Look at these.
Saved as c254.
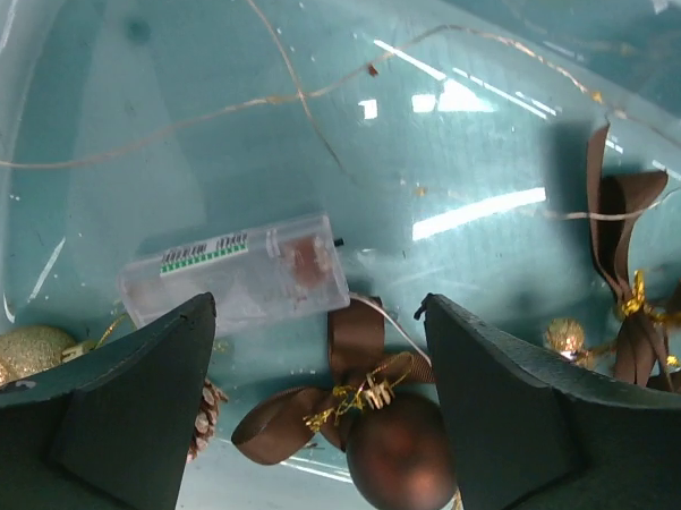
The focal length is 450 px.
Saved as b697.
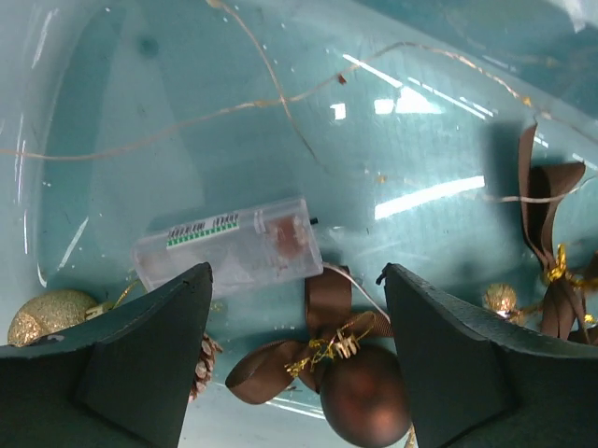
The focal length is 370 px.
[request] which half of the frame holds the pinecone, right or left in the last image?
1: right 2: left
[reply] 2
